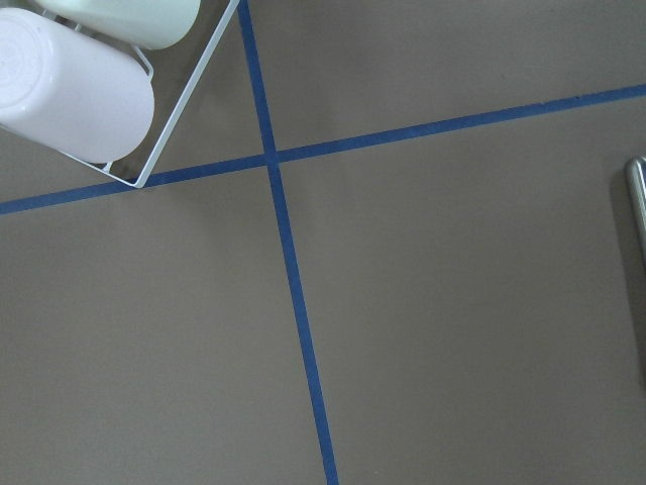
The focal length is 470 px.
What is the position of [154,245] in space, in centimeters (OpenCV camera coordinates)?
(-14.0, 0.0, 39.1)

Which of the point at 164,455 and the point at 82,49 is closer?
the point at 82,49

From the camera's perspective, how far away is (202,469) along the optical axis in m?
0.389

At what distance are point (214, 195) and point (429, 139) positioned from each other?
7.35 inches

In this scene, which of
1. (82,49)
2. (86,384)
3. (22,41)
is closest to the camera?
(22,41)

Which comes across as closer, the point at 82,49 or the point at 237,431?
the point at 82,49

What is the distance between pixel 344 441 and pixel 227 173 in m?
0.244

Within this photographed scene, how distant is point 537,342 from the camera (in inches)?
15.60

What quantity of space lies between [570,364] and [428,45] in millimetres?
295

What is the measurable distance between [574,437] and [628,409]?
5.2cm

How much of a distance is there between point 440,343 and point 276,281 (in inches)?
5.80

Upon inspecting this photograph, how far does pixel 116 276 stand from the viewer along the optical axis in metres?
0.390

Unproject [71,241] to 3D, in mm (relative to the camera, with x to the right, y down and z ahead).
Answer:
(-209, -3, 389)

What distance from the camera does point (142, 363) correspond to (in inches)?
15.33

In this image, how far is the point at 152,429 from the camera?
38.9cm

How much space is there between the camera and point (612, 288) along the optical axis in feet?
1.306

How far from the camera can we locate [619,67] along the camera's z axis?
1.313 ft

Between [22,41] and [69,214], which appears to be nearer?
[22,41]

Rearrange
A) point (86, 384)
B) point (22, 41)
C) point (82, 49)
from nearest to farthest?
point (22, 41) → point (82, 49) → point (86, 384)

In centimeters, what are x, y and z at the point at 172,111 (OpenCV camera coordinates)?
(-12.6, -11.1, 39.0)

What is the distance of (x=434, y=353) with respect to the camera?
39.4cm

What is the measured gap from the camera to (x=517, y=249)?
1.302ft

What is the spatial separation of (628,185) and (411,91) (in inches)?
7.82
